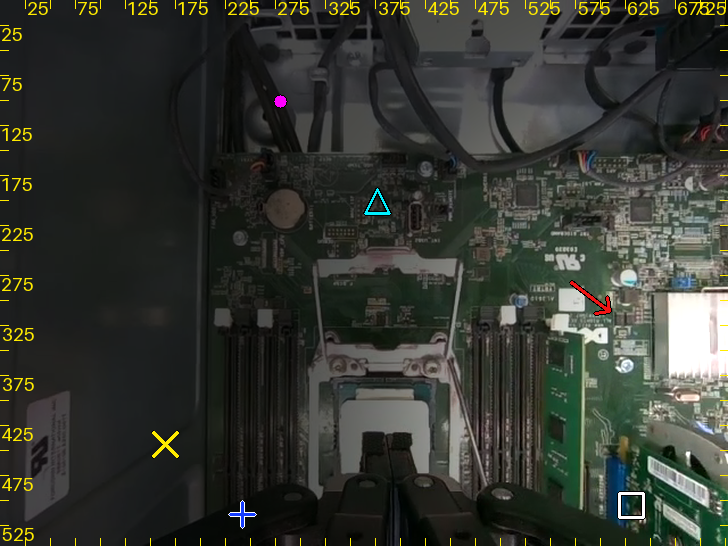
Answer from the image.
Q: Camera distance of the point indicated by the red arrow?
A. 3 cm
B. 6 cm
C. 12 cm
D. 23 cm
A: D
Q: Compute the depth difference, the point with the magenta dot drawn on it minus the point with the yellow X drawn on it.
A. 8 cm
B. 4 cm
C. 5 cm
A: C
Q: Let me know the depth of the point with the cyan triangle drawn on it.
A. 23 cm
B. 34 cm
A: A
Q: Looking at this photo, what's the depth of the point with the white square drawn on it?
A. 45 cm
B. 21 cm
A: B
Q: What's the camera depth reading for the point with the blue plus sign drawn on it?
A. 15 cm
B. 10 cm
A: B
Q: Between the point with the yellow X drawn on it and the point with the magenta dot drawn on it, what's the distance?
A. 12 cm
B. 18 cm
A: B
